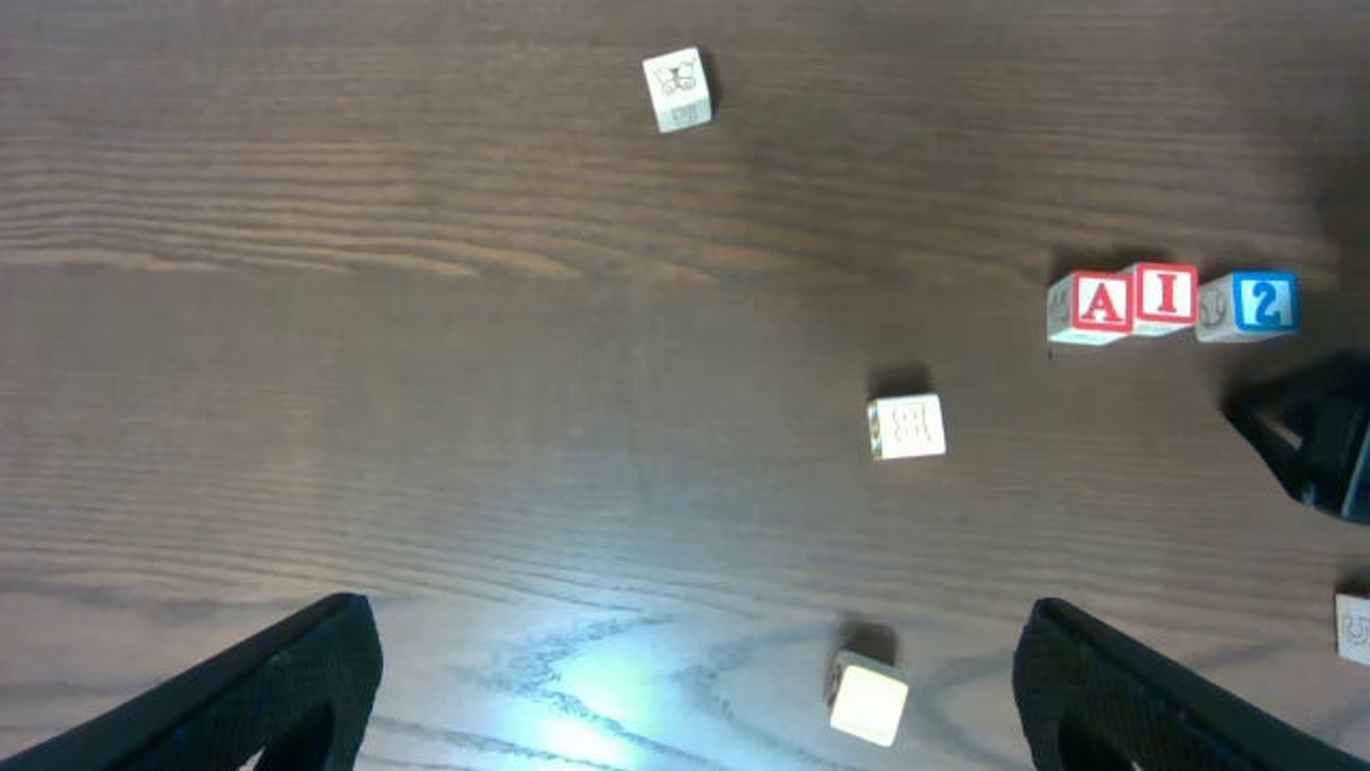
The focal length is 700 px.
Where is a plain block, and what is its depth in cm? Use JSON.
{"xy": [868, 692], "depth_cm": 32.8}
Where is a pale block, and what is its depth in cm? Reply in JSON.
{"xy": [906, 416], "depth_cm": 34.0}
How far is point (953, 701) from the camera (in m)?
0.352
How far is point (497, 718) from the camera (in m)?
0.368
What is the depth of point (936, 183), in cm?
38.6
